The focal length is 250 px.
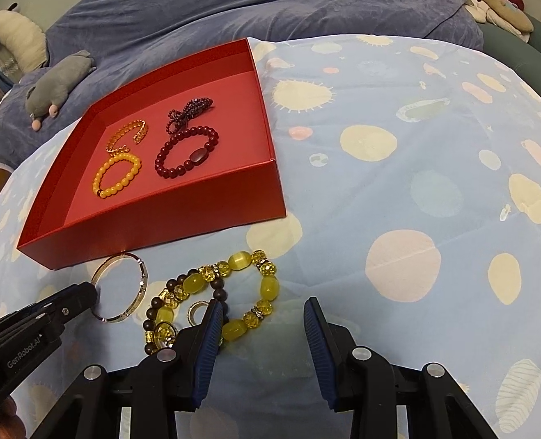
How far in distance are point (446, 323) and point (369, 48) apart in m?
0.372

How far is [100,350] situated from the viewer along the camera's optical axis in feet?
0.443

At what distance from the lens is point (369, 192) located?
6.38 inches

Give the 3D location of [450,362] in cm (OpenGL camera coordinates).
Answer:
(9.9, -7.4, -9.5)

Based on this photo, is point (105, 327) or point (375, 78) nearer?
point (105, 327)

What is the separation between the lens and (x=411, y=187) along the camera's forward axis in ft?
0.517

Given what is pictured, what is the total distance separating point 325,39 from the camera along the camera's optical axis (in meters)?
0.335

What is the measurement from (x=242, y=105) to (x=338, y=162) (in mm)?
128

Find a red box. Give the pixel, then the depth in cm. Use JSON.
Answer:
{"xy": [163, 235], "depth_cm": 16.2}

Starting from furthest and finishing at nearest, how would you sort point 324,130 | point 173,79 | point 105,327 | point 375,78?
point 173,79
point 375,78
point 324,130
point 105,327

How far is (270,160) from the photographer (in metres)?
0.121

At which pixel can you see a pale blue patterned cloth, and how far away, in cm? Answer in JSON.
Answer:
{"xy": [425, 173], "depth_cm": 16.2}

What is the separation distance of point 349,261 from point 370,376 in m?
0.082

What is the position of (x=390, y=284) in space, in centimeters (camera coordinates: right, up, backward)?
(6.8, -3.5, -12.8)

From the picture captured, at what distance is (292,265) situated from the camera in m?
0.145

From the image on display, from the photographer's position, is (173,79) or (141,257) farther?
(173,79)

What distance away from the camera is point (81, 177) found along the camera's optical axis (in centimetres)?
25.3

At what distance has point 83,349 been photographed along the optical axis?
0.137 meters

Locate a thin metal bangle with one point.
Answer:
(121, 288)

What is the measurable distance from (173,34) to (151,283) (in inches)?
40.60
